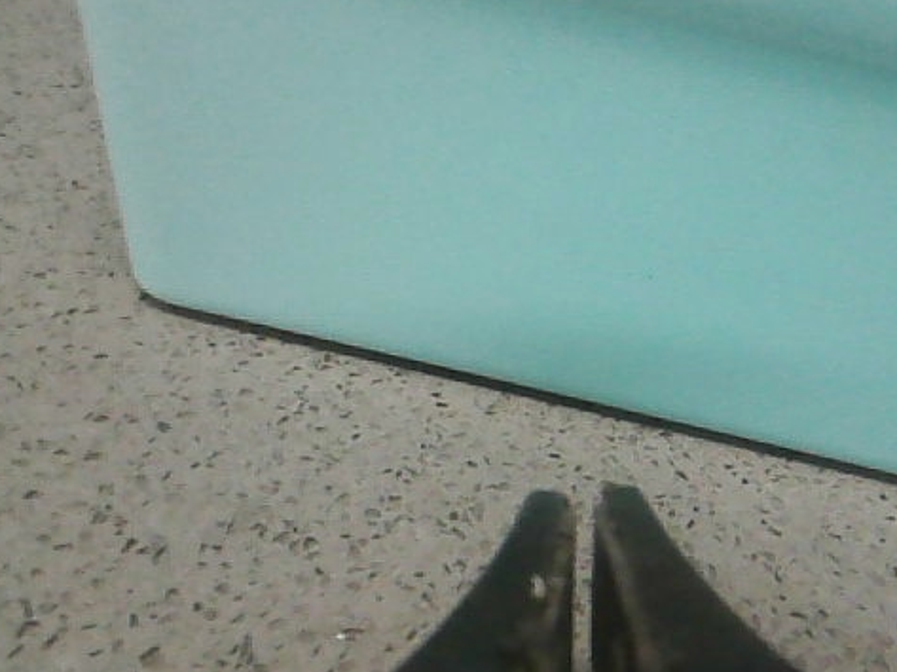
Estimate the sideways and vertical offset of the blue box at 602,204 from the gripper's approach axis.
Shift 5 millimetres right and 34 millimetres up.
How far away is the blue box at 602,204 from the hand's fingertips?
About 81 millimetres straight-line.
